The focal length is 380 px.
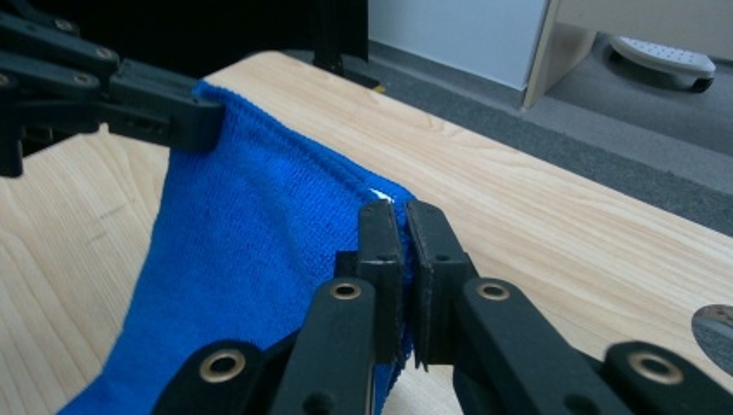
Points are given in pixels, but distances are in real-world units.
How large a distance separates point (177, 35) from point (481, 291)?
1.307m

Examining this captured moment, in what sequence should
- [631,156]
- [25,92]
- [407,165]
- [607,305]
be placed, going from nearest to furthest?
[25,92] < [607,305] < [407,165] < [631,156]

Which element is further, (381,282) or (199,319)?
(199,319)

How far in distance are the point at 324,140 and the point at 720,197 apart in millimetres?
1231

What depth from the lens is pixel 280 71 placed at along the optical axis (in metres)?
0.475

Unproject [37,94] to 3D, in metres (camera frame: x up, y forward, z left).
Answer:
(0.036, 0.120, 0.106)

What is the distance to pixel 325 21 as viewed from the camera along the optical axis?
1438mm

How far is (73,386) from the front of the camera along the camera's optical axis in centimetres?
21.7

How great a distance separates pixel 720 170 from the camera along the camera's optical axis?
111.8 centimetres

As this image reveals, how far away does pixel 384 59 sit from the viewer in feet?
5.713

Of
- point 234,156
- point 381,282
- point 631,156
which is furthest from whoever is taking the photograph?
point 631,156

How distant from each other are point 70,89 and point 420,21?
1.603m

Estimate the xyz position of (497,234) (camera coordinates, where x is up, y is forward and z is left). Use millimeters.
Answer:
(-20, 277, -97)

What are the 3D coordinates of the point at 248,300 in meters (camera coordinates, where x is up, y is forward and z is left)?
(-0.038, 0.155, 0.049)

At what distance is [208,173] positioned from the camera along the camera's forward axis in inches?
6.32

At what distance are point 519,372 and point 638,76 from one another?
189.0 cm

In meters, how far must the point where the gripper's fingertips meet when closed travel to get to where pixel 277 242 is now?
0.056

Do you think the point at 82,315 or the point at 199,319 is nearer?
the point at 199,319

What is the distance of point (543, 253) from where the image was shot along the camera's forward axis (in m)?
0.262

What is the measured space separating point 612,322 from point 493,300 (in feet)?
0.696

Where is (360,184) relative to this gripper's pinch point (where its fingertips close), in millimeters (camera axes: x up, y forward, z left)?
(14, 11, 11)

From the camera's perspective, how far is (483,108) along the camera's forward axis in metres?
1.425

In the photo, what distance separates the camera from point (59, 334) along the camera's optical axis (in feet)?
0.789

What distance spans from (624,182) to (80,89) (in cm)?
130.8

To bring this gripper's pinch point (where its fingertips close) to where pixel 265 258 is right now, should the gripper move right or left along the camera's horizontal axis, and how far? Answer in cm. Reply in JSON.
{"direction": "left", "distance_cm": 4.9}

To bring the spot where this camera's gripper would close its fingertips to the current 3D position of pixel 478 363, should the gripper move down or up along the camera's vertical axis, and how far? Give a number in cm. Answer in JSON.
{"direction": "down", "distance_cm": 2.0}

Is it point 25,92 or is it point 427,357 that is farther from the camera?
point 25,92
